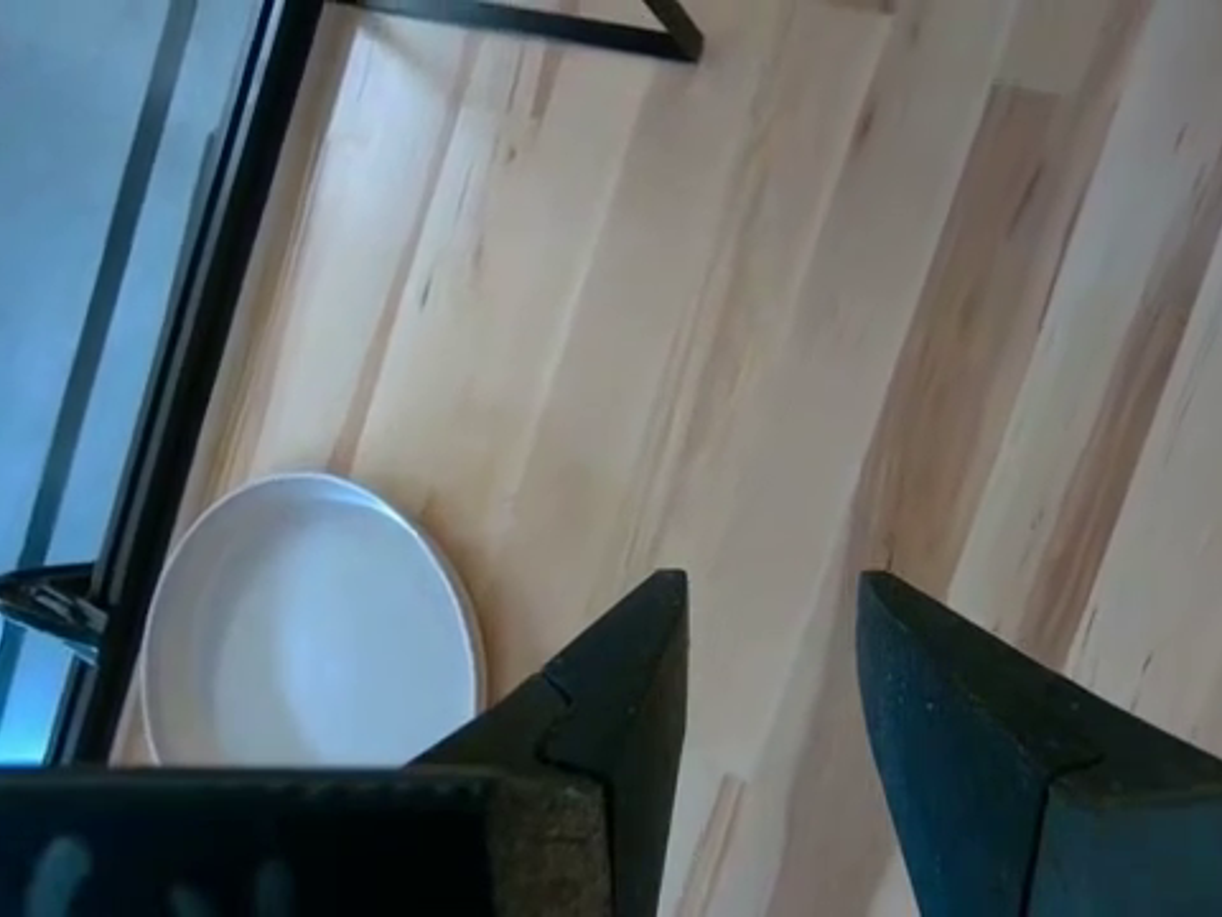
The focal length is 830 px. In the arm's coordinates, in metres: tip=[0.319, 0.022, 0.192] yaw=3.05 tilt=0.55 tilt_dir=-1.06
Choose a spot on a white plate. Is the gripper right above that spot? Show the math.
White plate: at (309, 645)
Where the gripper would land: (922, 568)
Error right in the picture ≈ -0.278 m
Error up in the picture ≈ -0.038 m
Picture right, in the arm's axes = (cos(yaw), sin(yaw)) = (cos(3.05), sin(3.05)) = (-0.996, 0.091)
Picture up, in the arm's axes = (-sin(yaw), cos(yaw)) = (-0.091, -0.996)
Move = error right × picture right + error up × picture up = -0.278 × (-0.996, 0.091) + (-0.038) × (-0.091, -0.996) = (0.280, 0.013) m
Target = tip + move = (0.319, 0.022) + (0.280, 0.013) = (0.599, 0.035) m
Distance to move = √(0.280² + 0.013²) = 0.280 m
Lined up (within 0.02 m)? 0.280 ≥ 0.02, so no
